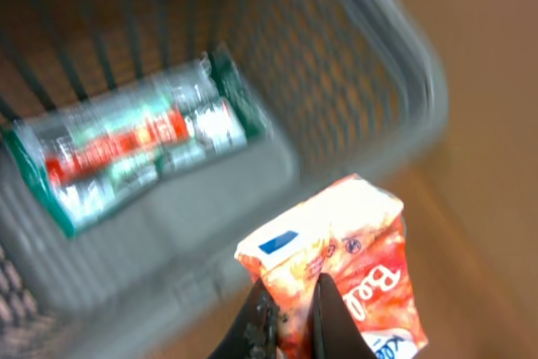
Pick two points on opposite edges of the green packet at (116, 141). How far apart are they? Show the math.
Physical size: about 29.8 cm
Endpoints: (29, 188), (240, 75)
Size in pixels = sqrt((240 - 29)^2 + (188 - 75)^2) = 239 px
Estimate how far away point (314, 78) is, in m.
0.397
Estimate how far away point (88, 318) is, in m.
0.363
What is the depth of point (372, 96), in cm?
33.9
